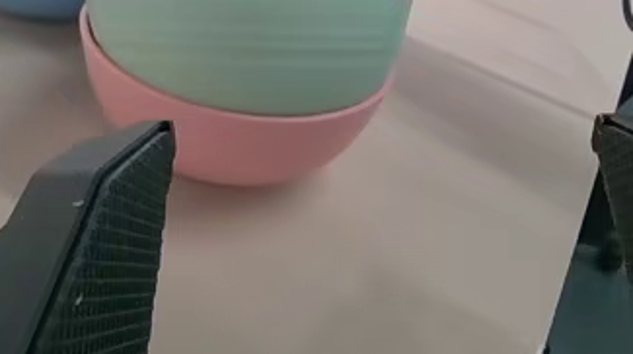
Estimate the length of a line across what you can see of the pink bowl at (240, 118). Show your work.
Physical span ≈ 10.6 cm
Opposite edges: (92, 82), (349, 145)
Apparent span = √((349 - 92)² + (145 - 82)²) = 265 px
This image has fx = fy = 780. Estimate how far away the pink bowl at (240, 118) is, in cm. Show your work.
Depth = focal length × physical span / apparent span = 780 × 10.6 / 265 = 31.2 cm
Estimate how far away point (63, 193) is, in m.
0.077
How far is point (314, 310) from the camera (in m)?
0.279
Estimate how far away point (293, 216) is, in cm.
32.1
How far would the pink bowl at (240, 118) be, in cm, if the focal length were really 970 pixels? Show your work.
Depth = focal length × physical span / apparent span = 970 × 10.6 / 265 = 38.8 cm
